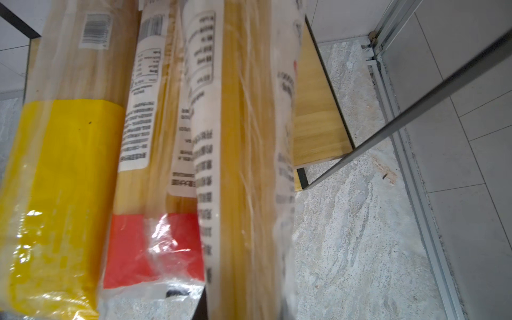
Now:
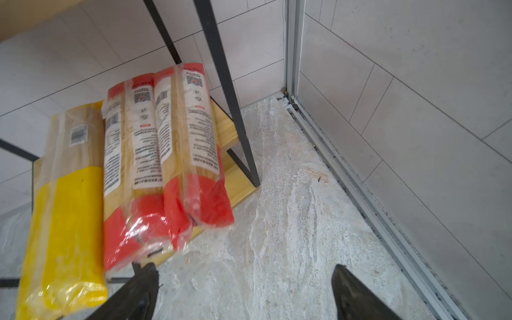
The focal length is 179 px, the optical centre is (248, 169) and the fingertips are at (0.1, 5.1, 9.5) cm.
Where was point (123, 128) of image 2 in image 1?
[167, 52]
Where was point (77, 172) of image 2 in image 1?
[84, 103]
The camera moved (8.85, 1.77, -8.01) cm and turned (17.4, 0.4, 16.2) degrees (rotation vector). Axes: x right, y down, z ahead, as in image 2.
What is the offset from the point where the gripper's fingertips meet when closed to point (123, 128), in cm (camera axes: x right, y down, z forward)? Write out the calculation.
Match in image 1: (167, 52)
Lens distortion: small
Without the rotation = (167, 52) rotated by (-17.4, -0.4, -16.2) degrees = (156, 141)
Shift in x = 156 − 123 = 33 px
Pixels from centre = 156 − 248 = -92 px
Depth = (focal length × move right − pixels from centre × move ahead) / shift = (179 × 8.85 − (-92) × (-8.01)) / 33 = (1584.15 − 736.92) / 33 = 847.23 / 33 = 25.7 cm
Right of the camera ≈ -17.9 cm
Down from the camera ≈ -5.5 cm
From the fingertips = (right, down, depth) − fingertips = (-17.9, -5.5, 25.7) − (0.1, 5.1, 9.5) = (-18.0, -10.6, 16.2) cm
If I closed now, would that point be between the fingertips? no
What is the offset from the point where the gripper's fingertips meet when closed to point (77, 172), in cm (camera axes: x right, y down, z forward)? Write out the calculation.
Match in image 1: (84, 103)
Lens distortion: small, but non-square pixels can throw off triangulation
Depth ≈ 23.4 cm
Right of the camera = (x − centre x) × depth / focal length = (77 − 248) × 23.4 / 179 = -22.4 cm
Down from the camera = (y − centre y) × depth / focal length = (172 − 169) × 23.4 / 179 = 0.4 cm
From the fingertips = (right, down, depth) − fingertips = (-22.4, 0.4, 23.4) − (0.1, 5.1, 9.5) = (-22.5, -4.7, 13.9) cm
If I closed now, would that point be between the fingertips? no
